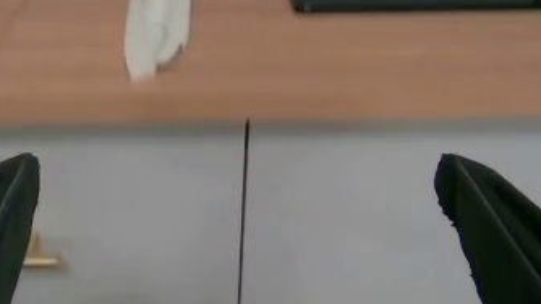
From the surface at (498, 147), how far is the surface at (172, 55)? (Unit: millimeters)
212
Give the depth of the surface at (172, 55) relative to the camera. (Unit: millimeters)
307
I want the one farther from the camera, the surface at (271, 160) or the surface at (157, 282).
surface at (157, 282)
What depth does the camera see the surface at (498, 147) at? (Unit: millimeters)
356
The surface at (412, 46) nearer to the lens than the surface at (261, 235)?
yes
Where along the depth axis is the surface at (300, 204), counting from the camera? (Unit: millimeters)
380
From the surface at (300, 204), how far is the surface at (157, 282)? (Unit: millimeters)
147
